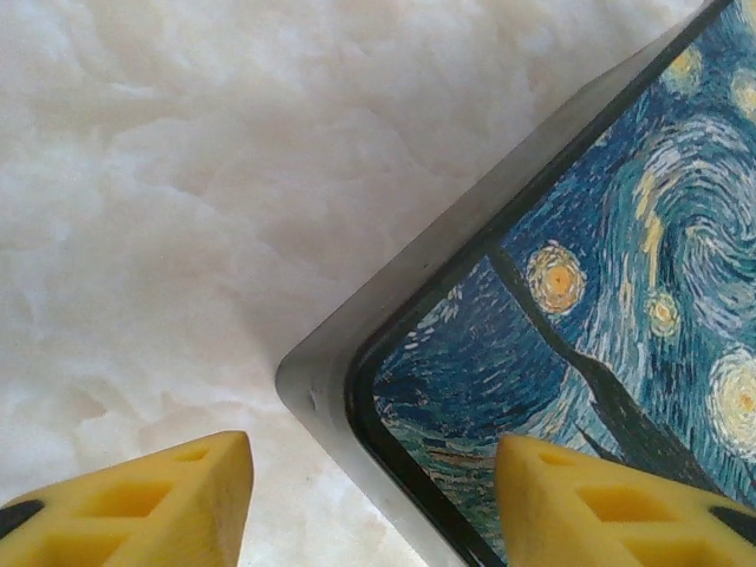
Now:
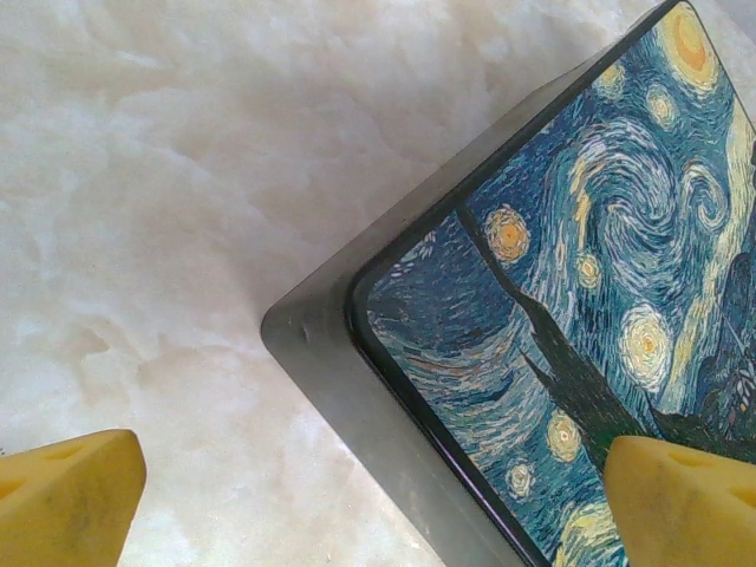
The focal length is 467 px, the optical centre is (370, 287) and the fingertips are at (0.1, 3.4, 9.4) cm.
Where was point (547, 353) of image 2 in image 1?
[613, 426]
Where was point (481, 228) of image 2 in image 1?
[521, 275]
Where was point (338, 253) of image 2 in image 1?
[360, 290]
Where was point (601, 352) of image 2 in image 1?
[684, 417]
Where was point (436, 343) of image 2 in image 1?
[466, 428]
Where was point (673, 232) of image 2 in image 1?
out of view
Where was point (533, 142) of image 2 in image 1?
[585, 158]
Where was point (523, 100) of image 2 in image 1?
[574, 96]
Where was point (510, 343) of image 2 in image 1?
[564, 418]
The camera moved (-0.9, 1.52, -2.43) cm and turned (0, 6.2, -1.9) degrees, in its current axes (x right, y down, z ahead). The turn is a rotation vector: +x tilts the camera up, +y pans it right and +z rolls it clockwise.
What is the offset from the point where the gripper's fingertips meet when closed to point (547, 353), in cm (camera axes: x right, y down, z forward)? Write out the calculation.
Match in image 1: (613, 426)
Lens distortion: small
Without the rotation = (613, 426) rotated by (0, -6.2, 1.9) degrees = (548, 426)
Disparity in y = 426 - 353 = 73 px
Pixels from centre = 426 - 287 = 139 px
Depth = (focal length * move down - pixels from centre * move ahead) / disparity = (467 * 1.52 - 139 * (-2.43)) / 73 = (709.84 - (-337.77)) / 73 = 1047.61 / 73 = 14.4 cm
Right of the camera = (x - centre x) * depth / focal length = (547 - 370) * 14.4 / 467 = 5.5 cm
Down from the camera = (y - centre y) * depth / focal length = (353 - 287) * 14.4 / 467 = 2.0 cm
From the fingertips = (right, down, depth) - fingertips = (5.5, 2.0, 14.4) - (0.1, 3.4, 9.4) = (5.4, -1.4, 5.0) cm
Is that point where the fingertips would close? no
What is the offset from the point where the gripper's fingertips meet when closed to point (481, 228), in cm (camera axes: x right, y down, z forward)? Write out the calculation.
Match in image 1: (521, 275)
Lens distortion: small
Without the rotation = (521, 275) rotated by (0, -6.2, 1.9) degrees = (467, 279)
Disparity in y = 279 - 228 = 51 px
Pixels from centre = 279 - 287 = -8 px
Depth = (focal length * move down - pixels from centre * move ahead) / disparity = (467 * 1.52 - (-8) * (-2.43)) / 51 = (709.84 - 19.44) / 51 = 690.4 / 51 = 13.5 cm
Right of the camera = (x - centre x) * depth / focal length = (481 - 370) * 13.5 / 467 = 3.2 cm
Down from the camera = (y - centre y) * depth / focal length = (228 - 287) * 13.5 / 467 = -1.7 cm
From the fingertips = (right, down, depth) - fingertips = (3.2, -1.7, 13.5) - (0.1, 3.4, 9.4) = (3.1, -5.1, 4.1) cm
Is that point where the fingertips would close? no
